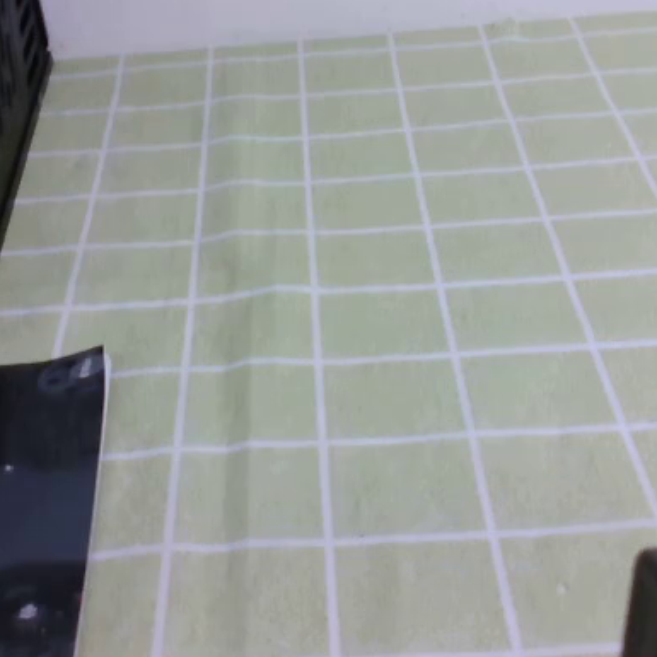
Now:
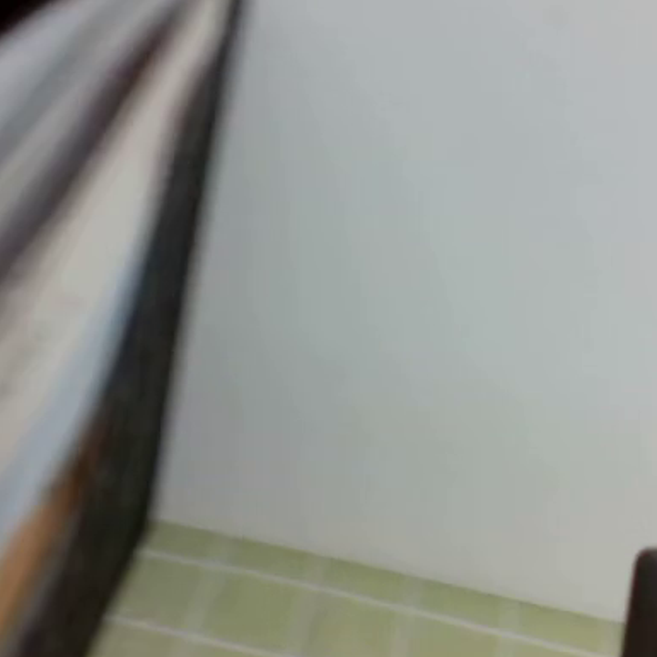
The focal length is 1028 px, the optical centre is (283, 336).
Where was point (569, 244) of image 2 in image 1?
out of view
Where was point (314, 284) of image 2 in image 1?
out of view
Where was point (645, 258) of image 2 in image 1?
out of view
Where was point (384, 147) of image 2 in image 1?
out of view
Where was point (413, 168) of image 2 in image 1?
out of view
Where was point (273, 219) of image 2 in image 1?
out of view
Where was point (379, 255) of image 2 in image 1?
out of view
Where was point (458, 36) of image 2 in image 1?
out of view
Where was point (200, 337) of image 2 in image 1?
out of view
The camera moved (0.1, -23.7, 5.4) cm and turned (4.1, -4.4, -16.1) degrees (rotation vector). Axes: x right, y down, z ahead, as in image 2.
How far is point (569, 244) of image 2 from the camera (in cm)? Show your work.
Match in image 1: out of view, so can't triangulate
Estimated depth ≈ 43.2 cm
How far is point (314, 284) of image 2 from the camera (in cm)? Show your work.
Match in image 1: out of view, so can't triangulate
Estimated depth ≈ 47.1 cm
